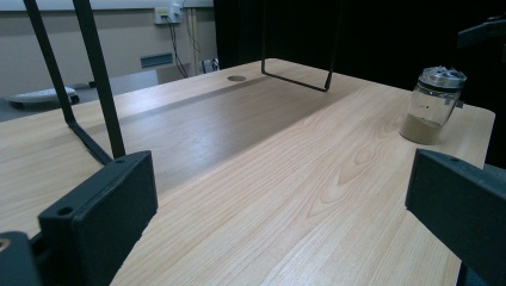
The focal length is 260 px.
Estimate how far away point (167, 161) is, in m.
0.340
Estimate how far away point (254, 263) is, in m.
0.215
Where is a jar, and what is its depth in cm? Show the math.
Position in the image: (433, 104)
Opposite edges: (414, 142), (447, 69)
Span in the image = √((447 - 414)² + (142 - 69)²) = 80 px
Physical span ≈ 11.2 cm
Distance = focal length · physical span / span in the image = 260 · 11.2 / 80 = 36.4 cm
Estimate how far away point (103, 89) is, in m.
0.231
